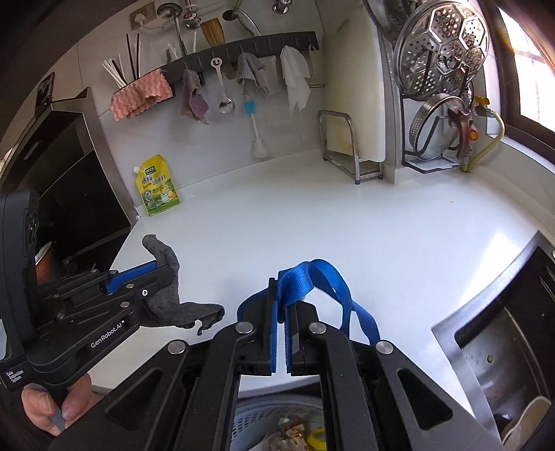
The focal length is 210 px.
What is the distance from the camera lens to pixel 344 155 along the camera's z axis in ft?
1.806

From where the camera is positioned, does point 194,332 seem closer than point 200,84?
Yes

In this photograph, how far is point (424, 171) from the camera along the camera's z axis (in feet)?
1.220

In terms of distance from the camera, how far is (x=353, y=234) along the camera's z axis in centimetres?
34.3

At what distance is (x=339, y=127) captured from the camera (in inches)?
18.77

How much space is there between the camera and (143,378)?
4.8cm

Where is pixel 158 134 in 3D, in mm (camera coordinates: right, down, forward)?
(-365, -309, 519)

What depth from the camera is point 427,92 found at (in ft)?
0.890

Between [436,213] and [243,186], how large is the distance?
0.504 metres

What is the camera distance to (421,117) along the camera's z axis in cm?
30.3

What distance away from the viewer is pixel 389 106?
14.04 inches

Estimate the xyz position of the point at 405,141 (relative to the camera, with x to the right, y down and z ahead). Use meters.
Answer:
(0.289, -0.217, 0.389)

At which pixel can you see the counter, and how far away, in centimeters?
[347,215], 39.0 centimeters

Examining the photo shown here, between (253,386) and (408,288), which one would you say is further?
(408,288)

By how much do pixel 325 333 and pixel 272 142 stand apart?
2.039ft

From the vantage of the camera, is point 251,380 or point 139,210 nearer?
point 251,380

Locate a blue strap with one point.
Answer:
(330,278)

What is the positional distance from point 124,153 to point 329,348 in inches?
29.57

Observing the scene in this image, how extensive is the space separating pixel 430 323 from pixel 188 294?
0.344 m
